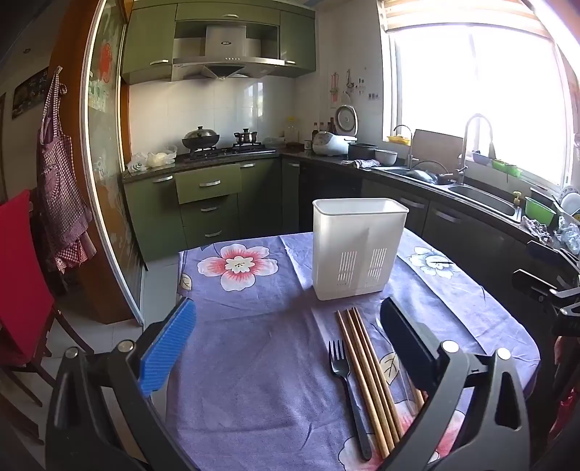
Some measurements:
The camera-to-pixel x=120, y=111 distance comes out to one hundred twenty-two centimetres.
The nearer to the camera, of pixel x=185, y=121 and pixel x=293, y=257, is pixel x=293, y=257.
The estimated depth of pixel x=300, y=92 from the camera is two hundred four centimetres.
